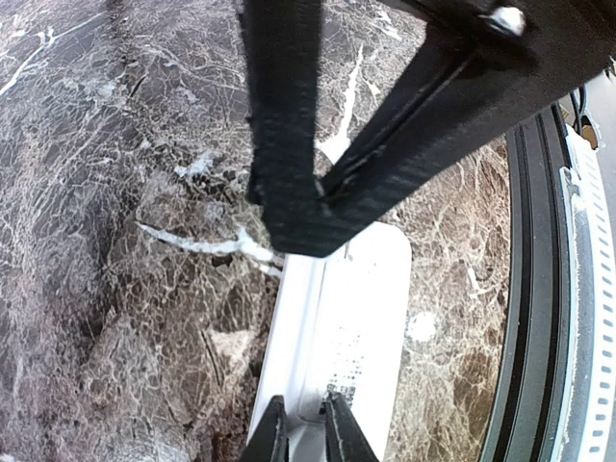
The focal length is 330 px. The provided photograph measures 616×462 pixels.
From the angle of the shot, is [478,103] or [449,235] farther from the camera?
[449,235]

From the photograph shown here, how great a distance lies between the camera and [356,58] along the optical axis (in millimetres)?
195

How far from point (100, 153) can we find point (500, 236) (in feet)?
0.705

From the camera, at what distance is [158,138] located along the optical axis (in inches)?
5.75

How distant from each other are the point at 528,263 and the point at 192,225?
181 millimetres

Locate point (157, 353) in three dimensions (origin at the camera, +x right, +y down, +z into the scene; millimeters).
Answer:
(-54, 46, 112)

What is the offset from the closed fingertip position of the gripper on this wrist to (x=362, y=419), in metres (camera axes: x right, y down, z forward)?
(0.018, 0.008, 0.005)

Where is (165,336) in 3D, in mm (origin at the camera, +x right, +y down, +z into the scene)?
(-51, 40, 115)

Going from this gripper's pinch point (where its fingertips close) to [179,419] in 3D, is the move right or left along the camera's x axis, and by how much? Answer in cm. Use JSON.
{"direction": "left", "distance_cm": 4.7}

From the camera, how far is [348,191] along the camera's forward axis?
67 millimetres

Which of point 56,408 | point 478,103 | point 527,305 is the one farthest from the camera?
point 527,305

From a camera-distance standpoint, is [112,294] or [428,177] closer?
[428,177]

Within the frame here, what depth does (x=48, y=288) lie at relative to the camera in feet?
0.362

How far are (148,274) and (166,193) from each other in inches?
1.45

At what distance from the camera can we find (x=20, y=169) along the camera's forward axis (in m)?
0.126

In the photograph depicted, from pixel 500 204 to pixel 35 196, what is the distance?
0.824 feet

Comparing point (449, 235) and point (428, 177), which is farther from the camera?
point (449, 235)

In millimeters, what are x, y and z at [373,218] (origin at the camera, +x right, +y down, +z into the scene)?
(16, -3, 69)

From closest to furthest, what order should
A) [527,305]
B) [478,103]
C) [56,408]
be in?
1. [478,103]
2. [56,408]
3. [527,305]

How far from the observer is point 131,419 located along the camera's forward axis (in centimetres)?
10.0

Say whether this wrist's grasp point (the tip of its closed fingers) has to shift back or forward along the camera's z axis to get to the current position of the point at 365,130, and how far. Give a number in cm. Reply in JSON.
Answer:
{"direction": "back", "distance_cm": 2.2}

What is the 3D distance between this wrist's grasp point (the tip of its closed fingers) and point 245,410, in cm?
3.1

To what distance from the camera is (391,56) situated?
20.4 centimetres

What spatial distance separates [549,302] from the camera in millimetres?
152

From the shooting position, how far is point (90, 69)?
15.6 centimetres

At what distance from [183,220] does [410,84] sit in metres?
0.104

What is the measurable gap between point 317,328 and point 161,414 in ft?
0.223
